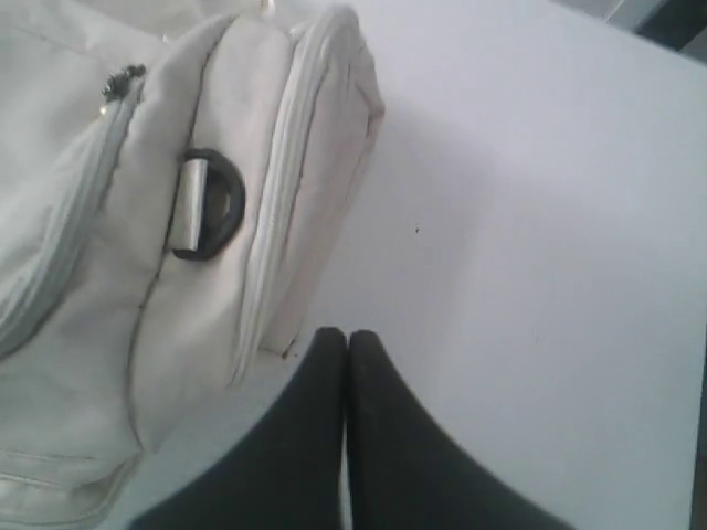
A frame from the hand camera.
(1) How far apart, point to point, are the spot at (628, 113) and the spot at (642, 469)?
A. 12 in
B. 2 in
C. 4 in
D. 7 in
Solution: A
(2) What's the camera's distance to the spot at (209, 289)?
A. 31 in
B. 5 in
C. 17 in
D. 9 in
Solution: D
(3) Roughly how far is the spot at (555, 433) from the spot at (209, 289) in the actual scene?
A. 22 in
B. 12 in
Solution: B
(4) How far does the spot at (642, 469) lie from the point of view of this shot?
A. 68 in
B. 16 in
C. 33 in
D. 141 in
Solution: B
